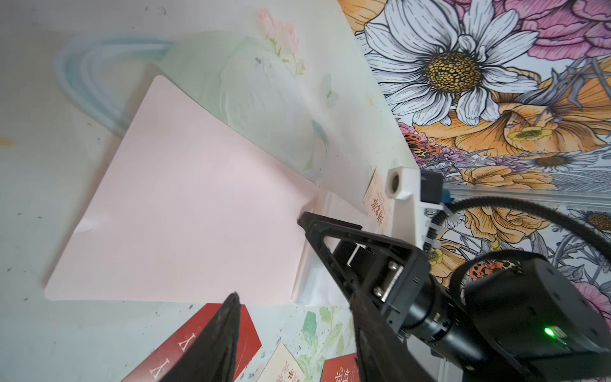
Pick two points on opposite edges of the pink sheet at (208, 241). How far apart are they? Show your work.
True span ≈ 21.7 cm
Edges: (100, 184), (292, 286)
Span in pixels = √((292 − 100)² + (286 − 184)²) = 217 px
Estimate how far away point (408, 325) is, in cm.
20.1
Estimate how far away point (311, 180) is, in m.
0.297
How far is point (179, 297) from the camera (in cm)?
17.3
